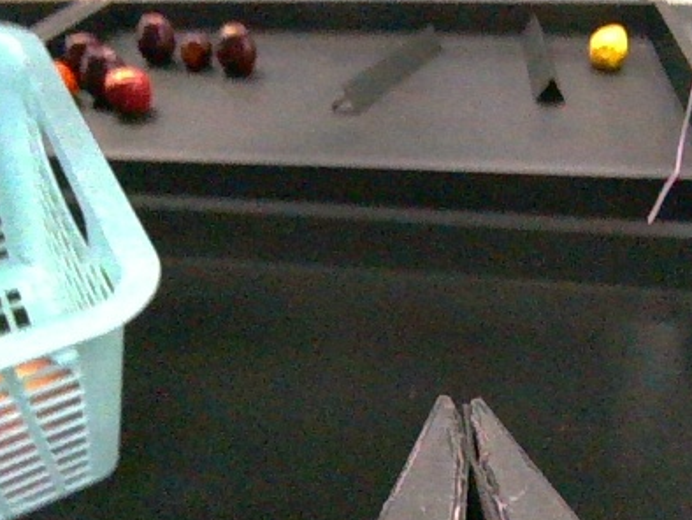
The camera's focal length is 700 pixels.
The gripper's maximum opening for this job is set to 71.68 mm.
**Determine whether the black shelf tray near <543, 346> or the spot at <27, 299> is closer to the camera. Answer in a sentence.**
Comparing the black shelf tray near <543, 346> and the spot at <27, 299>, the smaller distance from the camera belongs to the spot at <27, 299>.

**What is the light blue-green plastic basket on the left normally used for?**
Holding and carrying items

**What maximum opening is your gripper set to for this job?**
The maximum gripper opening is set to 71.68 mm.

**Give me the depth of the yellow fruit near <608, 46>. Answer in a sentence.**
The estimated depth of the yellow fruit near <608, 46> from the camera is 1206 mm.

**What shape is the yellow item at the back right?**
Roughly round

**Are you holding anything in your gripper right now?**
No, the gripper isn't holding anything.

